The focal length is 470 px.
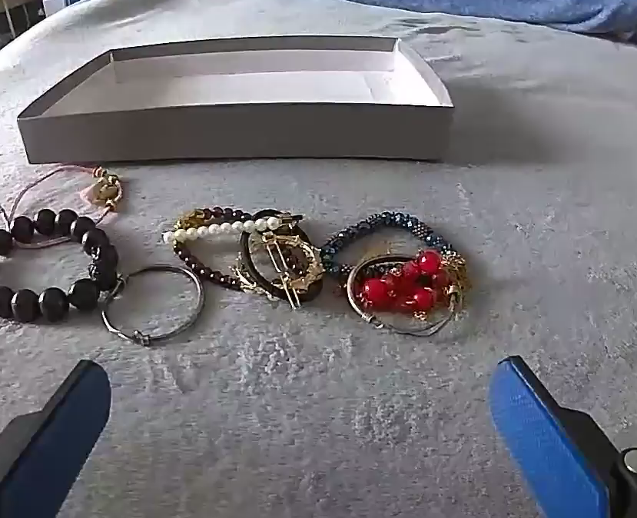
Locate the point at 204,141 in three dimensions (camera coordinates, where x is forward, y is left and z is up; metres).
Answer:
(0.280, 0.070, 0.072)

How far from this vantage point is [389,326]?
18.4 centimetres

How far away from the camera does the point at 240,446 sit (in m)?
0.145

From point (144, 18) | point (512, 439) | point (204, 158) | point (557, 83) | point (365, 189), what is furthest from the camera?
point (144, 18)

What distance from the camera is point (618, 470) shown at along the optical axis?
6.5 cm

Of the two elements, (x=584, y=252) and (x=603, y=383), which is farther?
(x=584, y=252)

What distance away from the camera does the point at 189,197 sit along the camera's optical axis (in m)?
0.260

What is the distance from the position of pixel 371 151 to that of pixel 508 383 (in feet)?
0.673

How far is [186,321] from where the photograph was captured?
0.616ft

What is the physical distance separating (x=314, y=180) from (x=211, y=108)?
7.4 cm

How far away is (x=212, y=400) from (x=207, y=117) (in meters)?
0.176

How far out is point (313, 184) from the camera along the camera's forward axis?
270 mm

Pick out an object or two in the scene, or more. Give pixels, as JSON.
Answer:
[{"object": "pearl strand", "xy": [217, 231]}, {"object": "pink cord bracelet", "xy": [106, 190]}, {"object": "silver ring bangle", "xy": [148, 339]}, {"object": "dark bead bracelet", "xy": [25, 304]}]

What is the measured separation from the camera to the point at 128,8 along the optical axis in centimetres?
68.5

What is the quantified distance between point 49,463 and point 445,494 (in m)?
0.112

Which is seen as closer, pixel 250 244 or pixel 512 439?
pixel 512 439

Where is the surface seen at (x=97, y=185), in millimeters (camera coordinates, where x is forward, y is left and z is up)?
(259, 132, 43)

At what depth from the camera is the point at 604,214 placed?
25.2cm
